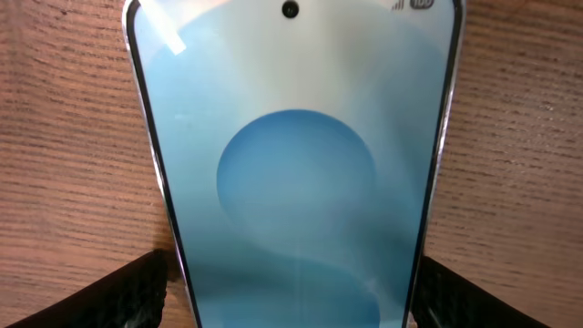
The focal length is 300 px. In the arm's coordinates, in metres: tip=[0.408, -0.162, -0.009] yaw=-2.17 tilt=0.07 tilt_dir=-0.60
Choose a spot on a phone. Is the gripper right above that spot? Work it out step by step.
Phone: pixel (296, 173)
Where the gripper would land: (289, 269)
Error right in the image ≈ 0.002 m
Error up in the image ≈ 0.036 m
Image right, in the arm's axes = (cos(yaw), sin(yaw)) = (cos(-2.17), sin(-2.17)) = (-0.564, -0.826)
Image up, in the arm's axes = (-sin(yaw), cos(yaw)) = (0.826, -0.564)
Move = error right × image right + error up × image up = 0.002 × (-0.564, -0.826) + 0.036 × (0.826, -0.564) = (0.029, -0.022) m
Target = tip + move = (0.408, -0.162) + (0.029, -0.022) = (0.437, -0.184) m
Distance to move = √(0.029² + (-0.022)²) = 0.036 m
Lined up (within 0.02 m)? 0.036 ≥ 0.02, so no
